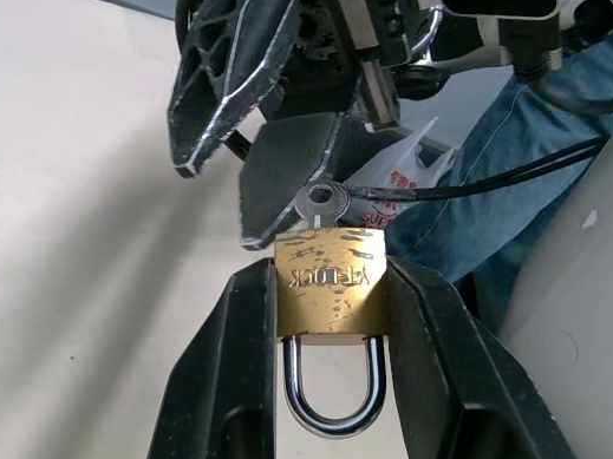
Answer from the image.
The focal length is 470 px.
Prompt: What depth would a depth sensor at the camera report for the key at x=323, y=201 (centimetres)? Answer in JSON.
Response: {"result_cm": 11.6}

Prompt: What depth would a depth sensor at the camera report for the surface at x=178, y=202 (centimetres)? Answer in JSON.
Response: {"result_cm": 32.1}

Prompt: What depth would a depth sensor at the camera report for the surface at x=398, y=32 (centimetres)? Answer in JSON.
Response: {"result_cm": 14.7}

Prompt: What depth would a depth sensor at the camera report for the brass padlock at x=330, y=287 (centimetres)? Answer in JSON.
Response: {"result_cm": 9.1}

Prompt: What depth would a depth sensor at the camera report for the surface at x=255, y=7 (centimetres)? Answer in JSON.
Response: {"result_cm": 10.5}

